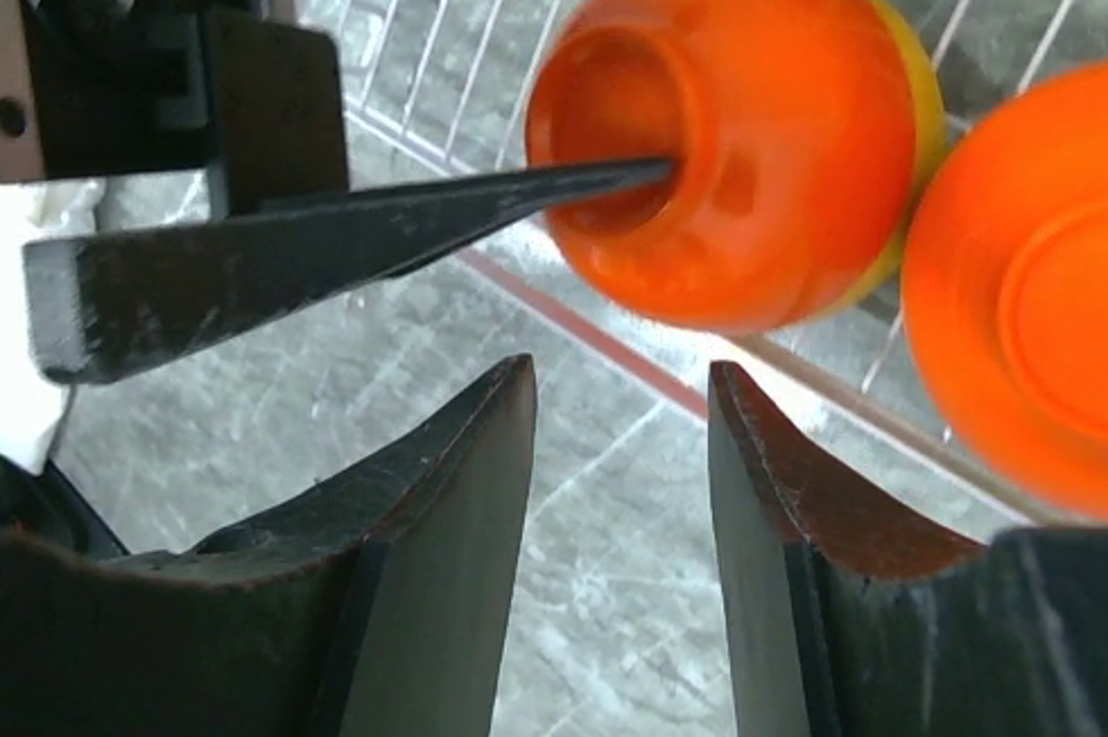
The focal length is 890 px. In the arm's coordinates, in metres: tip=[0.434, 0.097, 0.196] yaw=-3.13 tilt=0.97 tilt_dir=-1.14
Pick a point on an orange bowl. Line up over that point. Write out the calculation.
Orange bowl: at (745, 64)
Where the gripper would land: (911, 310)
Gap right in the picture ≈ -0.006 m
Gap up in the picture ≈ 0.064 m
Picture right, in the arm's axes = (cos(yaw), sin(yaw)) = (cos(-3.13), sin(-3.13)) = (-1.000, -0.012)
Picture up, in the arm's axes = (-sin(yaw), cos(yaw)) = (0.012, -1.000)
Move = gap right · picture right + gap up · picture up = -0.006 · (-1.000, -0.012) + 0.064 · (0.012, -1.000) = (0.007, -0.064) m
Target = tip + move = (0.434, 0.097) + (0.007, -0.064) = (0.441, 0.033) m
Length of the move = √(0.007² + (-0.064)²) = 0.064 m
Lined up to begin with (within 0.02 m)? 0.064 ≥ 0.02, so no
